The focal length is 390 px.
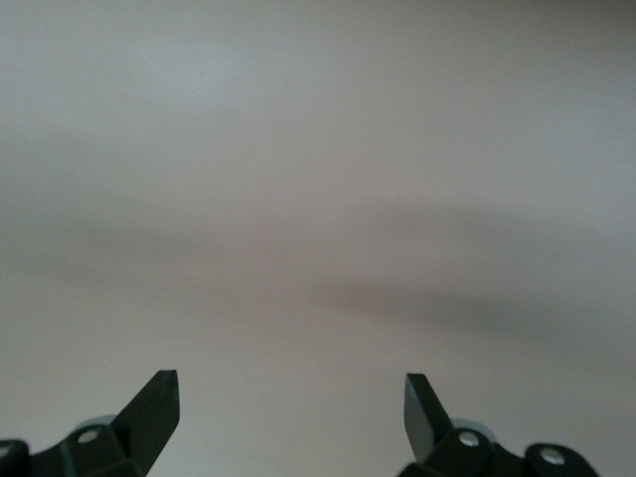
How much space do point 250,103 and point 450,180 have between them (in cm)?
21.6

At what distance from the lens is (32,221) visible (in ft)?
1.440

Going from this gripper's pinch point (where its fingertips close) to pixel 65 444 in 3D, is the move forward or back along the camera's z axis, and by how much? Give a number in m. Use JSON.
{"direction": "back", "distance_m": 0.062}

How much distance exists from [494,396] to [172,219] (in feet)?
1.393

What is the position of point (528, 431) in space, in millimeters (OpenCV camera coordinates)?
(251, 232, 460)

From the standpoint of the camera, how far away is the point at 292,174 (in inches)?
15.83

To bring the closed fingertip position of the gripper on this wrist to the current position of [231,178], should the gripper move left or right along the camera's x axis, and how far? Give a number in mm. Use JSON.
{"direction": "left", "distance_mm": 84}

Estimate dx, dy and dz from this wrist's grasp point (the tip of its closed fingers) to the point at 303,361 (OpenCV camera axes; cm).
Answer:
(-0.9, 8.5, 29.6)

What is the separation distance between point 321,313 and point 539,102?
309 millimetres

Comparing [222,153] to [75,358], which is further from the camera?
[75,358]

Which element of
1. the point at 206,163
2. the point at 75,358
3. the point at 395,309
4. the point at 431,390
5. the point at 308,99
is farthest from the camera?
the point at 75,358

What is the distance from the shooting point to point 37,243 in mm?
446

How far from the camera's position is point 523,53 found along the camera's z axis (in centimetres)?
35.3

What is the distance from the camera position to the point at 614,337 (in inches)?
16.54

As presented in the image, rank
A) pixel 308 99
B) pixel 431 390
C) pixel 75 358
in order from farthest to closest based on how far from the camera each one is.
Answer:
pixel 75 358, pixel 308 99, pixel 431 390

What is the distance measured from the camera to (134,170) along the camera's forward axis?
414 millimetres

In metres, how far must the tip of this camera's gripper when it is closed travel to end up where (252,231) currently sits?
0.275

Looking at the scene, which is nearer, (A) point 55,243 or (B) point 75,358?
(A) point 55,243

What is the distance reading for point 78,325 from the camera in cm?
47.2

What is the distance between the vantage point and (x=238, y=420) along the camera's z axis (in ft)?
1.608

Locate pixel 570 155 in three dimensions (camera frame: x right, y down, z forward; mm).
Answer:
(246, -83, 374)

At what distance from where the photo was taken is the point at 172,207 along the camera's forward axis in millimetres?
422

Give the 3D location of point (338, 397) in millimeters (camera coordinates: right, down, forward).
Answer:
(22, 192, 469)

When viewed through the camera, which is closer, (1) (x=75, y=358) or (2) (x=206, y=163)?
(2) (x=206, y=163)

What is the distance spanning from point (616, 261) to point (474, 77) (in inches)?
9.61

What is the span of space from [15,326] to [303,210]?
0.398 meters

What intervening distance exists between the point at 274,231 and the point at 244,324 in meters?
0.121
